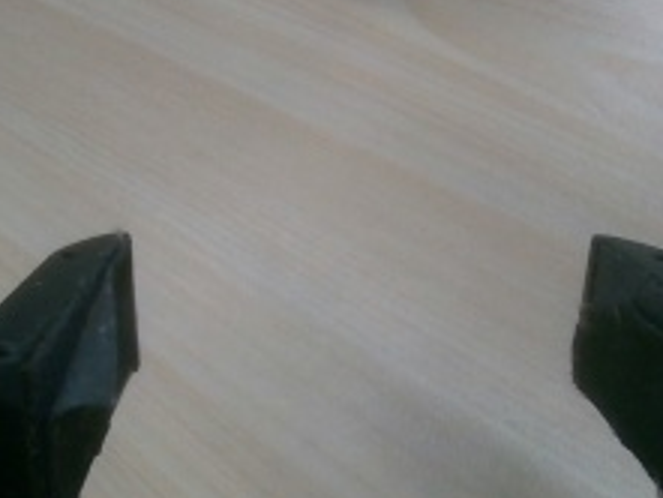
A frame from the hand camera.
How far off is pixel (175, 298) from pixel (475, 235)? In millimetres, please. about 81 millimetres
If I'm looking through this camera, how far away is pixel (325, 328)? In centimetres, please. about 16.4 centimetres
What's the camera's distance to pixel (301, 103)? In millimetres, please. about 204 millimetres
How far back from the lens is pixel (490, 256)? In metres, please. about 0.169 metres
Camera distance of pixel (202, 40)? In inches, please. about 8.9 inches
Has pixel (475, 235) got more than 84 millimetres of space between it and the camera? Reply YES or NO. YES
